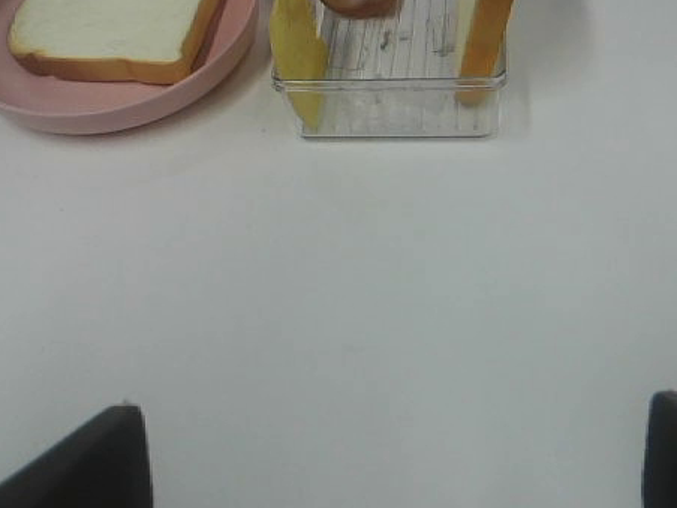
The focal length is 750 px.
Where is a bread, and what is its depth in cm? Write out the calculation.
Pixel: (111, 21)
Endpoints: (9, 31), (211, 22)
Apparent size = sqrt((211 - 9)**2 + (31 - 22)**2) = 202 px
Real size ~ 13.0 cm
Depth = focal length * real size / apparent size = 750 * 13.0 / 202 = 48.3 cm
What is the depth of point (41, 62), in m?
0.478
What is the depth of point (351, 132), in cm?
45.0
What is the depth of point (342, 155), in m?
0.446
